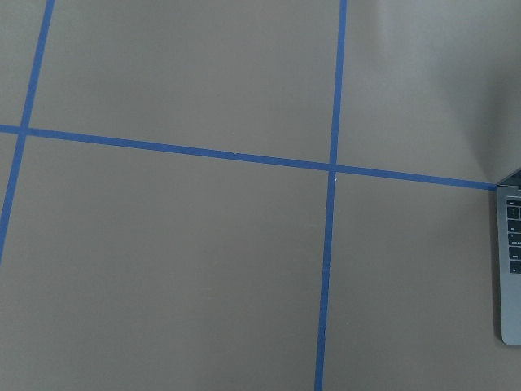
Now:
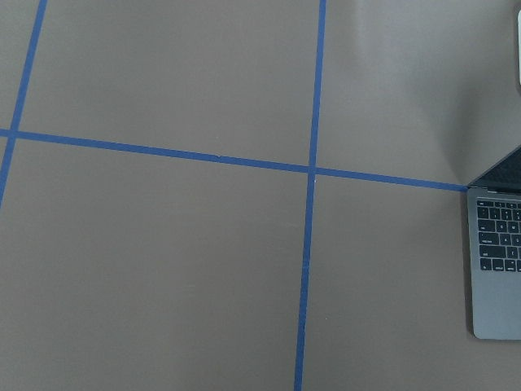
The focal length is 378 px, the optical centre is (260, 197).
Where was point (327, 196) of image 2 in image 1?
[349, 195]
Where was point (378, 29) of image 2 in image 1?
[402, 18]
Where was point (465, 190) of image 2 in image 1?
[494, 188]
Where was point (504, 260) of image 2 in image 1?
out of view
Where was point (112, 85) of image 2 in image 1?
[125, 79]
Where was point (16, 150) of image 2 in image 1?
[27, 147]
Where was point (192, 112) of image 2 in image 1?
[207, 107]
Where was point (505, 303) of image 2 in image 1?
out of view
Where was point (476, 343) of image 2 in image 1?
[505, 350]
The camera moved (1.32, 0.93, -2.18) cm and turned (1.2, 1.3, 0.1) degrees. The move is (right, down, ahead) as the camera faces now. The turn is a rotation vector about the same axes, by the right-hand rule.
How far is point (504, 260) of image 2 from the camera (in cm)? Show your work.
Same point in image 1: out of view, so can't triangulate
Estimated depth ~ 54.4 cm
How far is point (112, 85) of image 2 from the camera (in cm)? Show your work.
Same point in image 1: (125, 79)
Lens distortion: small
With the camera's turn undone = (125, 79) rotated by (-1.2, -1.3, -0.1) degrees = (116, 87)
Parallax in x = 116 - 112 = 4 px, too small to triangulate
Estimated depth ~ 52.3 cm
